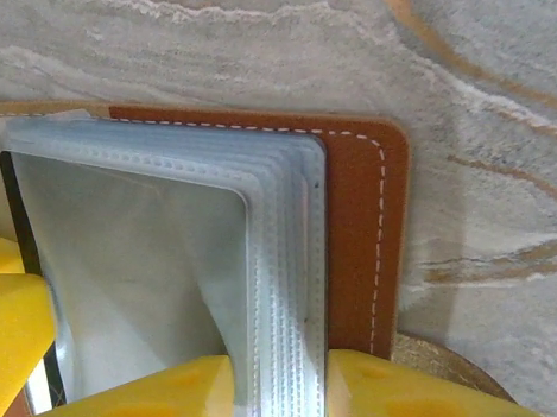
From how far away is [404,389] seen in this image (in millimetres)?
74

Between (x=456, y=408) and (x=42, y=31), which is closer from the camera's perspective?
(x=456, y=408)

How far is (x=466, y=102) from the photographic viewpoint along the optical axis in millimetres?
70

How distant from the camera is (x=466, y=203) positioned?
3.00 inches

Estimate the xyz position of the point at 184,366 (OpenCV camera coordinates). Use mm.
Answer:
(-17, 29, 84)

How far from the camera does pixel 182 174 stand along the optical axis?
79 mm

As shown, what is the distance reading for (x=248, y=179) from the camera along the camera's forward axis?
75 mm

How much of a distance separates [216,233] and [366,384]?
0.115ft

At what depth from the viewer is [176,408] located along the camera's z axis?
0.229 feet

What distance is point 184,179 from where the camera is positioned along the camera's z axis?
80 millimetres

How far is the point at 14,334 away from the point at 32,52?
0.191ft

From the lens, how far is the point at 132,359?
0.335ft

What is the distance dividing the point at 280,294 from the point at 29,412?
3.65 inches

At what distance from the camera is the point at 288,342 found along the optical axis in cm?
8.7

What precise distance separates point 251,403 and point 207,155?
1.99 inches

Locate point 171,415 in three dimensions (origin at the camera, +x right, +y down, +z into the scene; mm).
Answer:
(-16, 31, 69)

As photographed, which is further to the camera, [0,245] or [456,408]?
[0,245]

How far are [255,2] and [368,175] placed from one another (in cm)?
3.4

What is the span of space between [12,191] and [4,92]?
0.080ft

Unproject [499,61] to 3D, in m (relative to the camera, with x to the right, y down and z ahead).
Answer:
(0.032, -0.021, 0.066)
